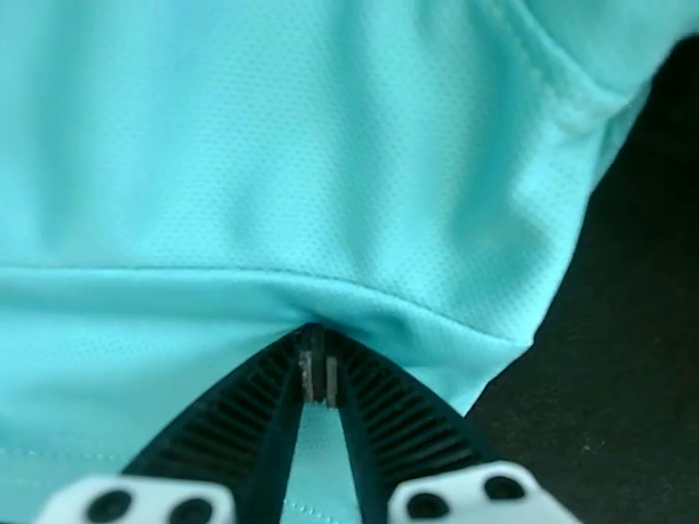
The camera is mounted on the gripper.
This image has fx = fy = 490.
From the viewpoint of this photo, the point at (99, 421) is 13.6 centimeters away.
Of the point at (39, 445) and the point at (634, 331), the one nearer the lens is the point at (634, 331).
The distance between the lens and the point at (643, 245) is 11.0 centimeters.
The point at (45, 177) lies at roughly 11.6 centimeters from the camera.
